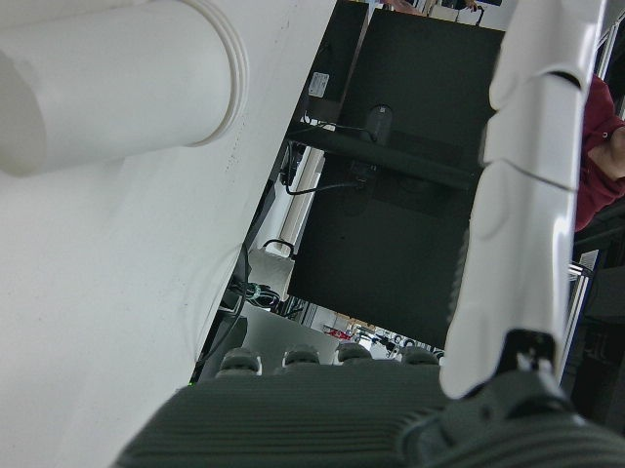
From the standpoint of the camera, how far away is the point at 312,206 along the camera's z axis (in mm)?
798

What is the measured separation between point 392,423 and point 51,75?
187 millimetres

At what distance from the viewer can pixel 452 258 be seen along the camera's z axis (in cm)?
74.1

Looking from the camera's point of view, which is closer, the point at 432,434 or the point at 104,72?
the point at 432,434

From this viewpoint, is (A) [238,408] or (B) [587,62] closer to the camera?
(A) [238,408]

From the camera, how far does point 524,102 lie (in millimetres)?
139

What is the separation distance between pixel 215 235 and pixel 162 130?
9.74 inches

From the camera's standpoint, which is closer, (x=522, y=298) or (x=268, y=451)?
(x=268, y=451)

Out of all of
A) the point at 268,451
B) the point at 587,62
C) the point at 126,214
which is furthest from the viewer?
the point at 126,214

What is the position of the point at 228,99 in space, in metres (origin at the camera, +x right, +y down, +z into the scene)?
(-0.053, -0.084, 0.279)

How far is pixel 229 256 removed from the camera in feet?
1.79

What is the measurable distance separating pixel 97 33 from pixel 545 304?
207 millimetres

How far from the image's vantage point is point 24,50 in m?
0.18

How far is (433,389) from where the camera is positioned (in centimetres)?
8.8

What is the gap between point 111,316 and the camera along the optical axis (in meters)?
0.34

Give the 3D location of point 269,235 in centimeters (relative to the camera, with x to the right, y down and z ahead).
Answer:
(-9.7, -0.3, 97.4)

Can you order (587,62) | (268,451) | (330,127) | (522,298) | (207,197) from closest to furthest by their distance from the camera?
1. (268,451)
2. (522,298)
3. (587,62)
4. (207,197)
5. (330,127)

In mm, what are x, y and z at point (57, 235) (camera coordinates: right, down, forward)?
(-147, -1, 258)

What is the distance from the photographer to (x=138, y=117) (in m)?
0.22

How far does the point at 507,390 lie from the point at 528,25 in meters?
0.13

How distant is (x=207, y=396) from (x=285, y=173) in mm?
861

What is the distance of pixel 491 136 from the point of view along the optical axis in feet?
0.47

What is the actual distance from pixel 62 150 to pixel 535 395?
204 mm
